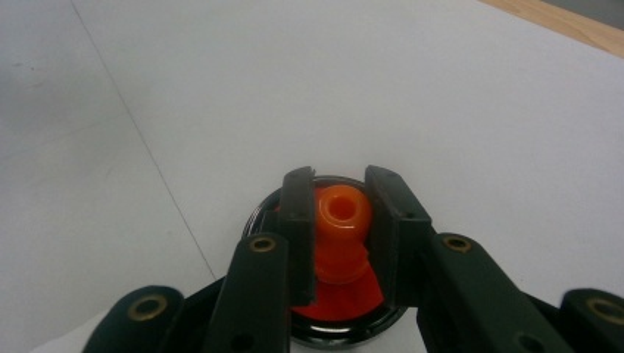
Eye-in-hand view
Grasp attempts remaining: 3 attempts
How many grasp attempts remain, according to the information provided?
There are 3 grasp attempts remaining.
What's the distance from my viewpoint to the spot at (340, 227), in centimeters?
Roughly 9.1 centimetres from the viewpoint.
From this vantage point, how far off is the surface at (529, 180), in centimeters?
It's about 15.6 centimetres away.
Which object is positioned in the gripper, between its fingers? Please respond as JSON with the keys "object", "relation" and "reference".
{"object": "orange rounded object", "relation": "in", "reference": "gripper"}
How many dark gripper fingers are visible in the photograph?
Two gripper fingers
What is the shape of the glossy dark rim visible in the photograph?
The glossy dark rim is circular.
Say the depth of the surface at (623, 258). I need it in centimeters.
I'd estimate 13.1 centimetres.
